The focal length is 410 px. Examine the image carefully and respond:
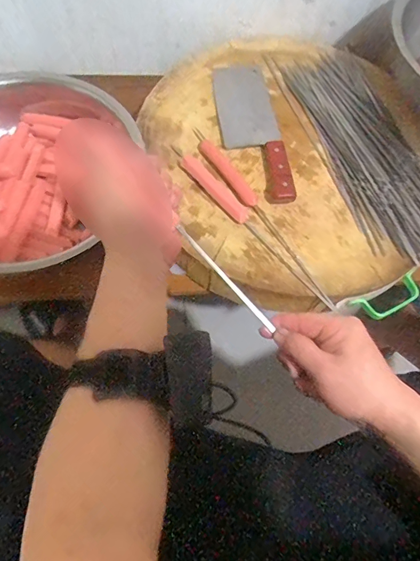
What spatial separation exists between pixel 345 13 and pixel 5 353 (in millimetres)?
689

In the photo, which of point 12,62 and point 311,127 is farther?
point 12,62

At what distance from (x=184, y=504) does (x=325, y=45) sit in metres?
0.69

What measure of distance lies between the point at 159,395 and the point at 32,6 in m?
0.61

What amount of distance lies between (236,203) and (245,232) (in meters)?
0.04

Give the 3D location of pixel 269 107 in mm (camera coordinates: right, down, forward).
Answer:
(88, -255, 597)

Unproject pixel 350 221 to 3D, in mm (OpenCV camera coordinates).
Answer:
(189, -79, 549)

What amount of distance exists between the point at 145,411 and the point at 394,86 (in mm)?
615

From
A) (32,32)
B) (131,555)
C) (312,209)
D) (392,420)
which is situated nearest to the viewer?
(131,555)

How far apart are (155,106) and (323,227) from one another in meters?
0.30

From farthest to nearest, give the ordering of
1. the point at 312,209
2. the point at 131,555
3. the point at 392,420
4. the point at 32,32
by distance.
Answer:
the point at 32,32 > the point at 312,209 > the point at 392,420 > the point at 131,555

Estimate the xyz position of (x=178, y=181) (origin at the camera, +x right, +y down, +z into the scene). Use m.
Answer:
(-0.044, -0.137, 0.553)

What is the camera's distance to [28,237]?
55.1 cm

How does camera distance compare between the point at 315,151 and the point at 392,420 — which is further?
the point at 315,151

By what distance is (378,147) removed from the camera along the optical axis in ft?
1.93

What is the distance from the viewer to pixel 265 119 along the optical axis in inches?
23.19

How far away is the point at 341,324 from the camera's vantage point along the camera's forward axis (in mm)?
352

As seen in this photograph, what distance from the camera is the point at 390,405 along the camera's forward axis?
0.34m

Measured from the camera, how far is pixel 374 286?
1.697ft

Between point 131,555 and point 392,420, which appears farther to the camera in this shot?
point 392,420

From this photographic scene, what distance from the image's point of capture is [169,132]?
580 mm

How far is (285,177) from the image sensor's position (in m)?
0.54

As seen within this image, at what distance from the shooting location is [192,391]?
1.062 feet
